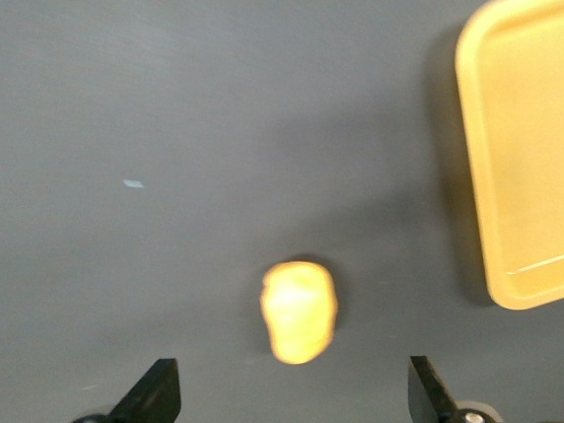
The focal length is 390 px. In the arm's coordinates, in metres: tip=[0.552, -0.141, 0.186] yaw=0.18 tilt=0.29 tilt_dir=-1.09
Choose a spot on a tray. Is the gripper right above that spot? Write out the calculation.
Tray: pixel (550, 55)
Spot straight below the gripper: (287, 228)
Error right in the picture ≈ 0.214 m
Error up in the picture ≈ 0.136 m
Picture right, in the arm's axes = (cos(yaw), sin(yaw)) = (cos(0.18), sin(0.18)) = (0.984, 0.179)
Picture up, in the arm's axes = (-sin(yaw), cos(yaw)) = (-0.179, 0.984)
Move = error right * picture right + error up * picture up = 0.214 * (0.984, 0.179) + 0.136 * (-0.179, 0.984) = (0.186, 0.172) m
Goal = tip + move = (0.552, -0.141) + (0.186, 0.172) = (0.738, 0.031) m
Distance to move = sqrt(0.186^2 + 0.172^2) = 0.253 m
Lined up (within 0.02 m)? 0.253 >= 0.02, so no
